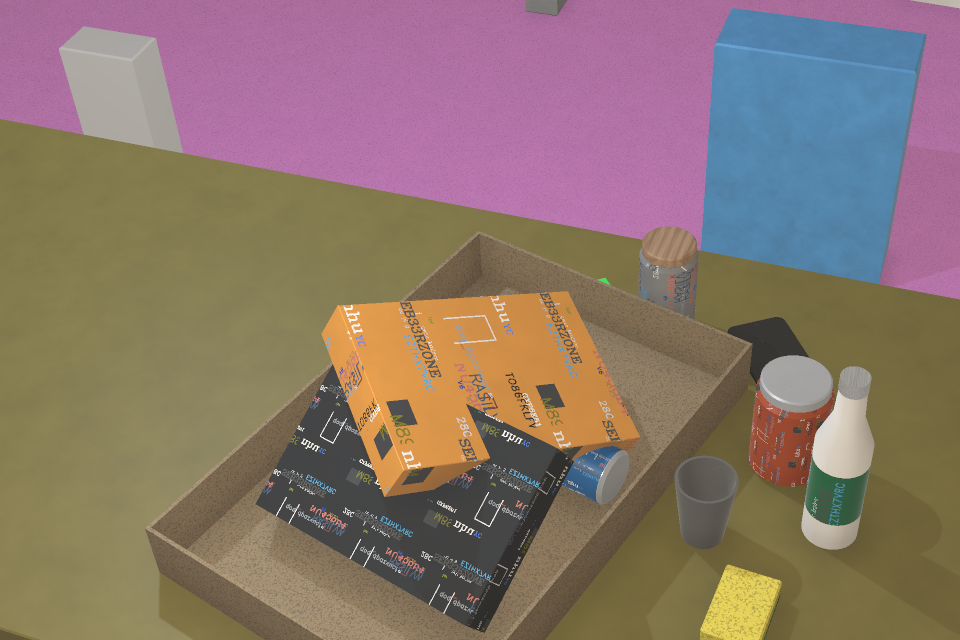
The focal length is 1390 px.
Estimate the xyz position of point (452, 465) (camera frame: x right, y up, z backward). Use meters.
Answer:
(-0.028, -0.149, -1.424)

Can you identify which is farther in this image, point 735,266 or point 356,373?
point 735,266

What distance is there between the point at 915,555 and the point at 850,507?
0.101 meters

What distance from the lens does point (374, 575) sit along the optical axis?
1507 millimetres

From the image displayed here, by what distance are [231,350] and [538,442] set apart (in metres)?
0.529

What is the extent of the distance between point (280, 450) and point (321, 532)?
0.558 feet

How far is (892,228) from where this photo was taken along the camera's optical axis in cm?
321.9

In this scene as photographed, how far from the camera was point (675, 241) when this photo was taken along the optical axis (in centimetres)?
168.0

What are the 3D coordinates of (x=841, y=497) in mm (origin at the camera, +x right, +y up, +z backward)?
(375, -184, -1446)

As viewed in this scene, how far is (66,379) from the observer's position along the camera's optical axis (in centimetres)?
176.8

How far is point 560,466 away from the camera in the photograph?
1.445 metres

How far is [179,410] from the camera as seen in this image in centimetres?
171.5

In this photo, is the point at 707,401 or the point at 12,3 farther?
the point at 12,3

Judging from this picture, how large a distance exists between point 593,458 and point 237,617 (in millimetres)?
417

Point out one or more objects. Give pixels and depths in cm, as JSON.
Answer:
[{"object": "box", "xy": [423, 531], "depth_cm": 144.6}]

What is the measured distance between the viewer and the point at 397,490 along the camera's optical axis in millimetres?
1424

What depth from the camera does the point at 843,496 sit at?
4.739 ft

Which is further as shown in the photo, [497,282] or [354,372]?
[497,282]
